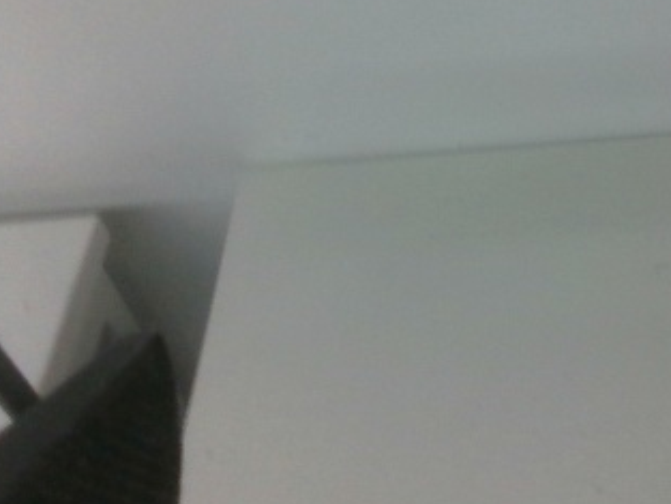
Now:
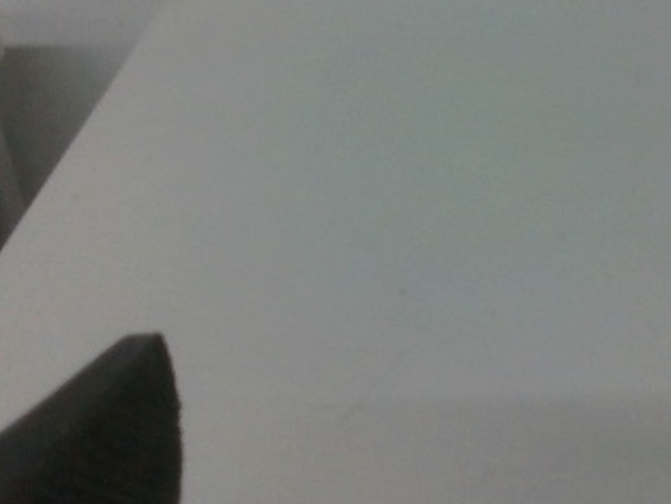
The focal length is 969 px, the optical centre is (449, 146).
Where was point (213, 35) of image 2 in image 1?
[294, 221]
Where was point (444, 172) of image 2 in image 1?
[518, 411]
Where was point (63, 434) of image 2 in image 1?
on the gripper
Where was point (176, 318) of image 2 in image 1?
out of view
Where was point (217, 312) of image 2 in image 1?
out of view
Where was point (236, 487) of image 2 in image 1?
out of view
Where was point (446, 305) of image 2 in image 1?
out of view
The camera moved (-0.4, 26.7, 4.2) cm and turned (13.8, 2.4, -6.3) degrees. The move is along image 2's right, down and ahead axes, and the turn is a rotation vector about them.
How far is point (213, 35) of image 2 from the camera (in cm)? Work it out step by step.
Same point in image 1: (294, 221)
Lens distortion: small
With the camera's turn undone = (294, 221) rotated by (-13.8, -2.4, 6.3) degrees = (222, 445)
Disparity in y = 445 - 35 = 410 px
Pixels from centre = 445 - 146 = 299 px
Depth = (focal length · move down - pixels from centre · move ahead) / disparity = (969 · 26.7 - 299 · 4.2) / 410 = (25872.3 - 1255.8) / 410 = 24616.5 / 410 = 60.0 cm
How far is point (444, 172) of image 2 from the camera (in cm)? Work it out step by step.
Same point in image 1: (518, 411)
Lens distortion: small
With the camera's turn undone = (518, 411) rotated by (-13.8, -2.4, 6.3) degrees = (436, 689)
Disparity in y = 689 - 172 = 517 px
Pixels from centre = 689 - 146 = 543 px
Depth = (focal length · move down - pixels from centre · move ahead) / disparity = (969 · 26.7 - 543 · 4.2) / 517 = (25872.3 - 2280.6) / 517 = 23591.7 / 517 = 45.6 cm
